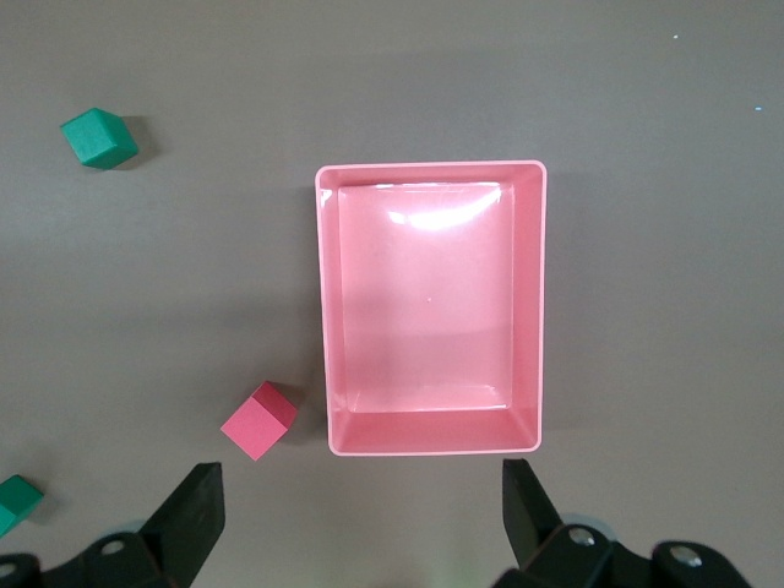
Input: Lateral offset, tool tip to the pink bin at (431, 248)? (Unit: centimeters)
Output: 6.1 cm to the right
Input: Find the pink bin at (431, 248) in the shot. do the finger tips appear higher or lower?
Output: lower
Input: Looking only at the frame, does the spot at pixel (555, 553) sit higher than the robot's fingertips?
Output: no
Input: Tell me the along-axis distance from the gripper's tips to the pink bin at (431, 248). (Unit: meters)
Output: about 0.440 m
